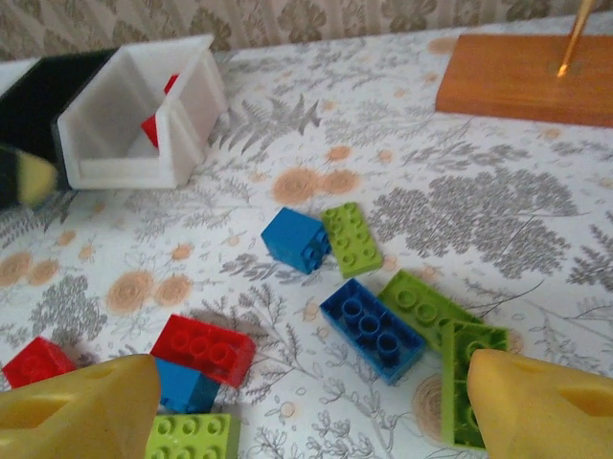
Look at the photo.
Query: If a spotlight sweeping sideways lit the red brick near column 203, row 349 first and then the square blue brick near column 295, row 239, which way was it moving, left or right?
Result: right
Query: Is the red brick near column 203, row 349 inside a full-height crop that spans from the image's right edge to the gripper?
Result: no
